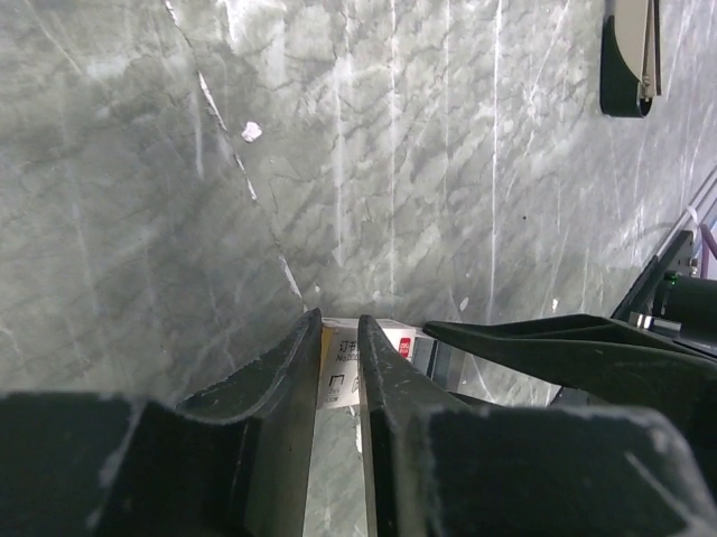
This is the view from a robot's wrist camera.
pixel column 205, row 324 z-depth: 5.6 inches
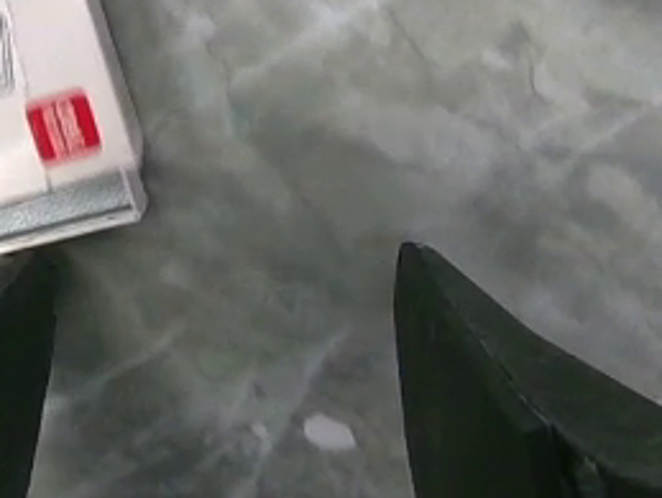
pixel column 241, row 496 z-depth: 6.4 inches
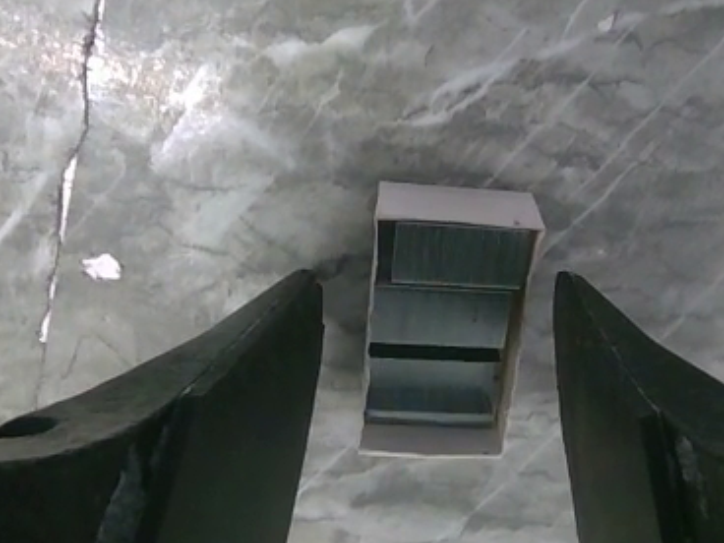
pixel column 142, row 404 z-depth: 3.5 inches
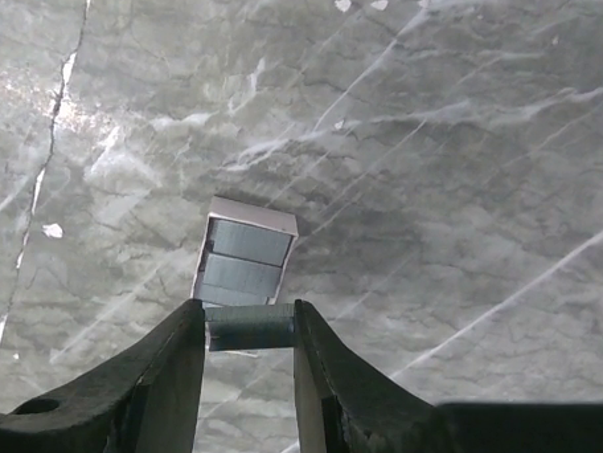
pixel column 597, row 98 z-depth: 6.9 inches
